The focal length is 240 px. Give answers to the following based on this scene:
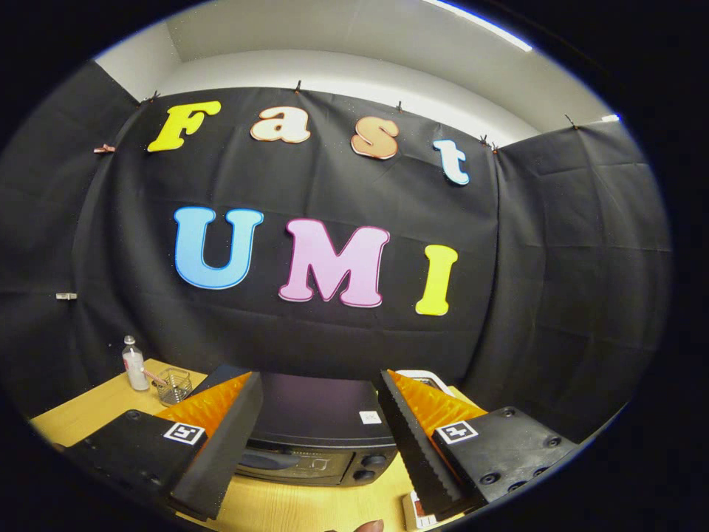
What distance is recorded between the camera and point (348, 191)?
845 mm

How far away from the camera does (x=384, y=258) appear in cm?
86.8

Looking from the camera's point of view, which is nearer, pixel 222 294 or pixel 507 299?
pixel 222 294

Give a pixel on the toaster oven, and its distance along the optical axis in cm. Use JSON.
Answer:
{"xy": [312, 436], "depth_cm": 23.3}

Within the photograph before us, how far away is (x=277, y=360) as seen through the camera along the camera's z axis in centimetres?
74.2

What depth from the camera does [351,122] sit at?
87.1 centimetres

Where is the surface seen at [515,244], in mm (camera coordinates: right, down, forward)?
(785, -127, 980)

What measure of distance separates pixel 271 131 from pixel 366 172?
0.427 meters

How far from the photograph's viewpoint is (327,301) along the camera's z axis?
31.65 inches

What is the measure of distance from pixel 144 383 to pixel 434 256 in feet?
3.636

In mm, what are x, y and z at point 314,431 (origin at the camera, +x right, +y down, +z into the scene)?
(-43, 250, 244)

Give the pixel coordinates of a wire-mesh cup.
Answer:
(174, 386)

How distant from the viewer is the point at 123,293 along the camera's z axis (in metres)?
0.575

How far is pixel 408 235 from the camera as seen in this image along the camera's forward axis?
2.947ft

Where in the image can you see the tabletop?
(91,414)

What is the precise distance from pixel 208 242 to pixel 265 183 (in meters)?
0.311

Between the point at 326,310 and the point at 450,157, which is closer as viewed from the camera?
the point at 326,310

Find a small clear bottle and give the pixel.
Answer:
(135, 363)

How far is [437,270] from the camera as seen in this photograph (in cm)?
92.5

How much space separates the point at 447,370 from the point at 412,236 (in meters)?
0.686
